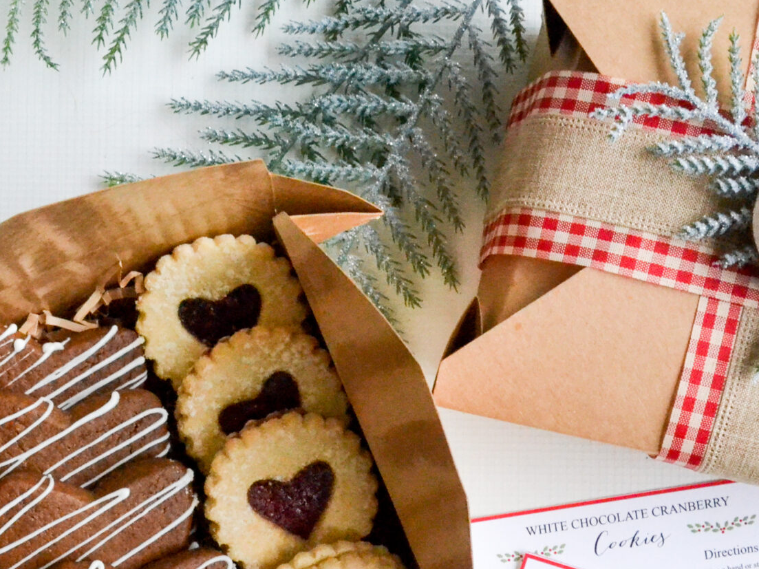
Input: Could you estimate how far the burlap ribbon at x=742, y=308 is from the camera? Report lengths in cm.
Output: 42.0 cm.
